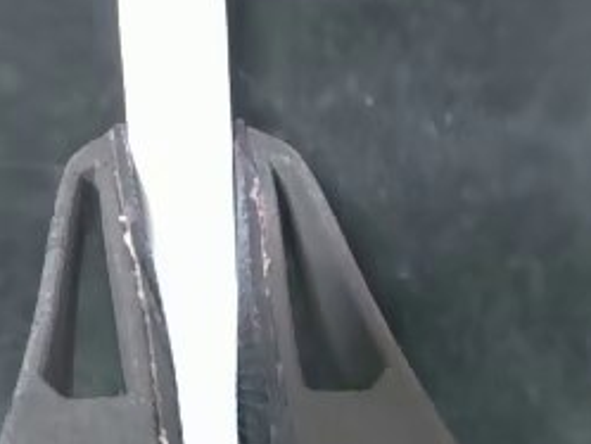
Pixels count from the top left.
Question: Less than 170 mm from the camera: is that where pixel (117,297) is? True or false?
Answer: True.

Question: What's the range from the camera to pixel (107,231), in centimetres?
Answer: Around 10.4 cm.

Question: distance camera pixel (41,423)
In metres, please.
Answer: Around 0.083 m.

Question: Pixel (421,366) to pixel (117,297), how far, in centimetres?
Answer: Around 6.6 cm.

